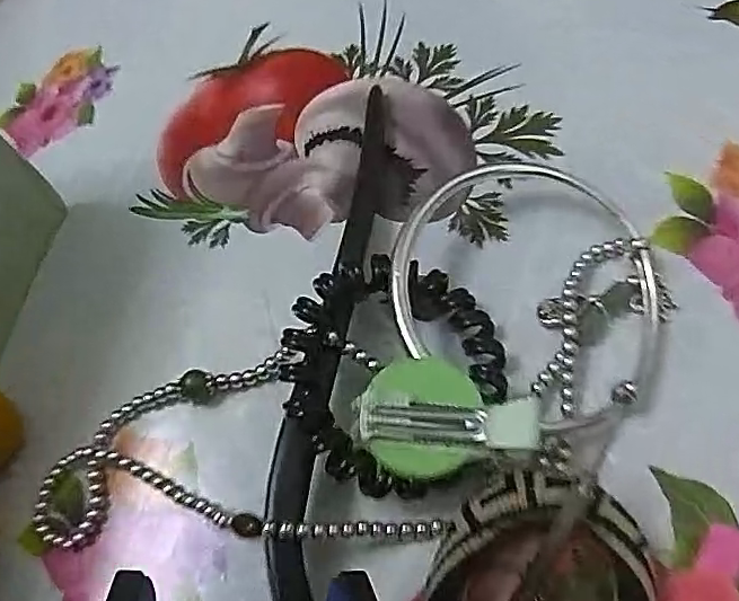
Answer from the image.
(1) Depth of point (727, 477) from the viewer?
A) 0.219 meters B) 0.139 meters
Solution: B
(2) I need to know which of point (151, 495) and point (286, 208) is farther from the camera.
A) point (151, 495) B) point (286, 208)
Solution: B
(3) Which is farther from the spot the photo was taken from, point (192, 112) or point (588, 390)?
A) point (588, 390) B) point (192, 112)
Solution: B
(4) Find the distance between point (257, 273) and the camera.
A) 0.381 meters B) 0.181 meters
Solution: B
